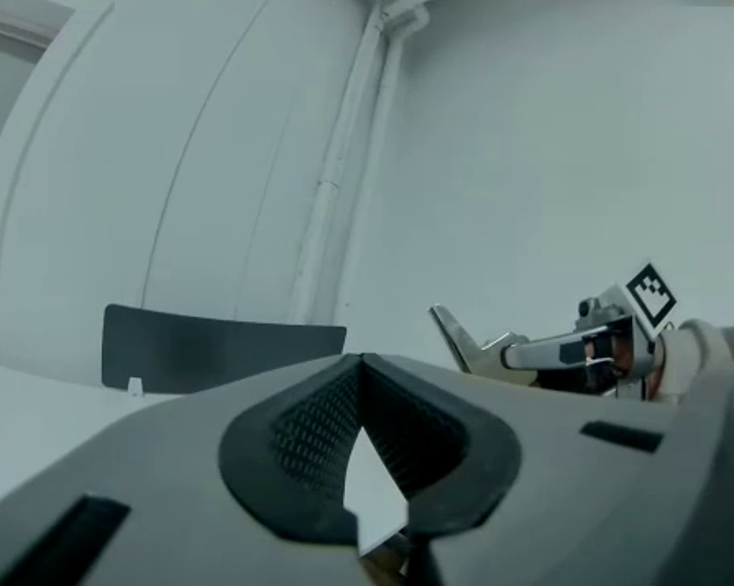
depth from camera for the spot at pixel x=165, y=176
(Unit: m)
0.563 m
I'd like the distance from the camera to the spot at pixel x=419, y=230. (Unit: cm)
113.3 cm
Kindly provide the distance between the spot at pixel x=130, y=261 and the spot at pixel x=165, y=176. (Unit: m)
0.278 m
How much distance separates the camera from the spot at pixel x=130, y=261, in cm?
55.9 cm
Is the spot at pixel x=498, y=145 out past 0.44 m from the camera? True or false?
true
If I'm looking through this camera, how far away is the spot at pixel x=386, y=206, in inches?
48.9 in
